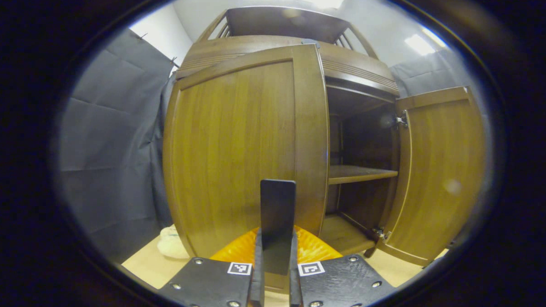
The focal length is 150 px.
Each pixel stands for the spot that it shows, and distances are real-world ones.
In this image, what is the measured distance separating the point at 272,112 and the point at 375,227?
52.4cm

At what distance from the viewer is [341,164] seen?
585 millimetres

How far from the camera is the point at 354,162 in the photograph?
1.725 ft

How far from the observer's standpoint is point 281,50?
0.507 feet

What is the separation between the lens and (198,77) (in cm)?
19.6

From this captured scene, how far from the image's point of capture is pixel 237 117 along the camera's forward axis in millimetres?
170

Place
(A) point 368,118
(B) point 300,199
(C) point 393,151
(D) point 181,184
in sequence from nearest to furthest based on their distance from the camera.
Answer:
(B) point 300,199 → (D) point 181,184 → (C) point 393,151 → (A) point 368,118

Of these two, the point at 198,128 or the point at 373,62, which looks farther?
the point at 373,62

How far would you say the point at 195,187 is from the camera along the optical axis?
0.634 ft

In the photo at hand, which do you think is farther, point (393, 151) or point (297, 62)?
point (393, 151)

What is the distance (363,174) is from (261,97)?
31.3cm

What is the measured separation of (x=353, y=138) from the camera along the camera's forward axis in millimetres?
540

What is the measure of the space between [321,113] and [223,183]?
0.497 feet

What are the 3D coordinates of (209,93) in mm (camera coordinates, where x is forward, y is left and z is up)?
(185, 95, 101)

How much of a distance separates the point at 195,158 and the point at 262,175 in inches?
4.33

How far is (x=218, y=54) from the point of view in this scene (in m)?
0.250

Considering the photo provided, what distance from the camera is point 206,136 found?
0.607 ft

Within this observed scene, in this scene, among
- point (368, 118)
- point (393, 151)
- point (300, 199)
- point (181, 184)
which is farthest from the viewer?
point (368, 118)

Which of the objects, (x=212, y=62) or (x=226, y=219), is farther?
(x=212, y=62)

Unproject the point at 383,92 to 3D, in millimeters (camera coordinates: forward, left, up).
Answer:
(280, -306, 191)

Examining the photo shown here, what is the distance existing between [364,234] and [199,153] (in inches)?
23.83

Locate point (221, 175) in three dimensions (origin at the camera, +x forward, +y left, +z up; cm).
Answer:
(17.7, 6.7, -3.3)

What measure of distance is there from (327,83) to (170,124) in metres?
0.340
